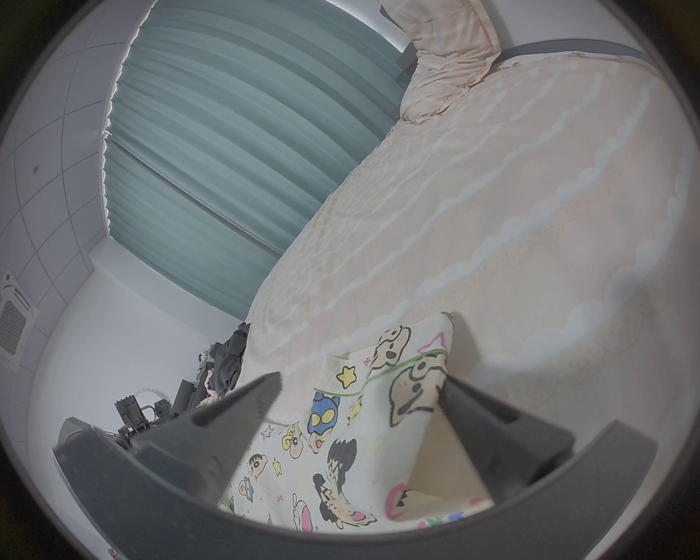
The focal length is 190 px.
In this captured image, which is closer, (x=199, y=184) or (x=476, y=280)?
(x=476, y=280)

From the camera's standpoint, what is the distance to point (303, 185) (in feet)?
4.077

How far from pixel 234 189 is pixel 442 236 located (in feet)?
5.291

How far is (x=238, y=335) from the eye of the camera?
73.0 centimetres

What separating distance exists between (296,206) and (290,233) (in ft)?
0.829

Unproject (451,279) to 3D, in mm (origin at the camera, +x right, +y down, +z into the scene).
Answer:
(78, 0, 134)

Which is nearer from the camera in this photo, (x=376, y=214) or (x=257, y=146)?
(x=376, y=214)

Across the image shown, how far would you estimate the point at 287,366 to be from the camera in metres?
0.288

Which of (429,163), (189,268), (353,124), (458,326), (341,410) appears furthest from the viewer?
(189,268)

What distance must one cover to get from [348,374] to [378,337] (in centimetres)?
4.3

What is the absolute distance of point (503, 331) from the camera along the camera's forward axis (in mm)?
87

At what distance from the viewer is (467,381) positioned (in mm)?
88

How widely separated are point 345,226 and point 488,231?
33.2cm

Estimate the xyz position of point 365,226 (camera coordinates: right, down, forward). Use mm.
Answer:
(28, -95, 327)

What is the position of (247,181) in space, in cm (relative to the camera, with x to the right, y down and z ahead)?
(-77.2, -74.0, 121.2)

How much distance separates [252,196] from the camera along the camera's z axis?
1.293 metres

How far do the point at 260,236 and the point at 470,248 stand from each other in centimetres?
170.2

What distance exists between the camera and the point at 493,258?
11.2cm

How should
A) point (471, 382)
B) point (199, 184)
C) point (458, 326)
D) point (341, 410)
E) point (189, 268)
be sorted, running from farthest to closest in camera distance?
1. point (189, 268)
2. point (199, 184)
3. point (341, 410)
4. point (458, 326)
5. point (471, 382)

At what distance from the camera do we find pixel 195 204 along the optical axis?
1293mm

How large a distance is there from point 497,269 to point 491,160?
0.143 metres

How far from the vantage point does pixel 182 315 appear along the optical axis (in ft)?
6.397
